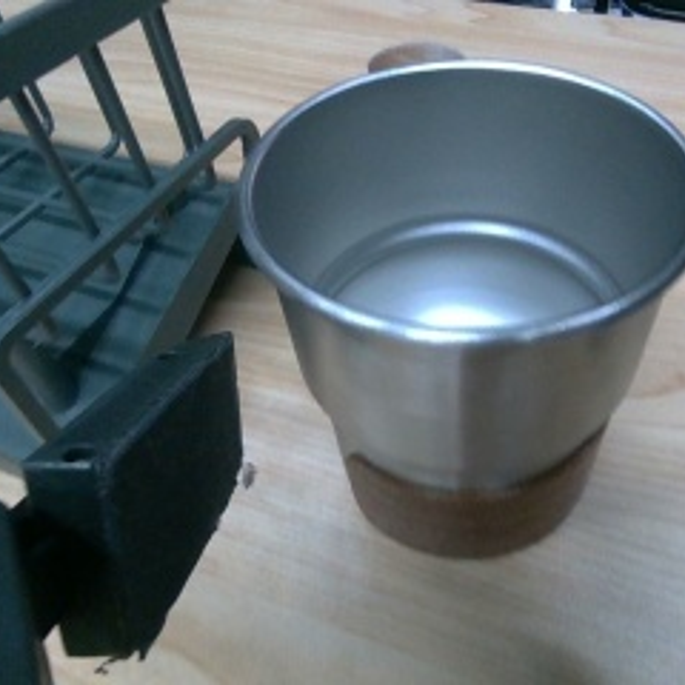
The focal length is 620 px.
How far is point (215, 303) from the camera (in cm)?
20.4
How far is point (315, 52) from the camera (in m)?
0.33
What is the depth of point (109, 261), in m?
0.14
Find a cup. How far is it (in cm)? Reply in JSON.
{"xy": [478, 195], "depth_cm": 14.7}
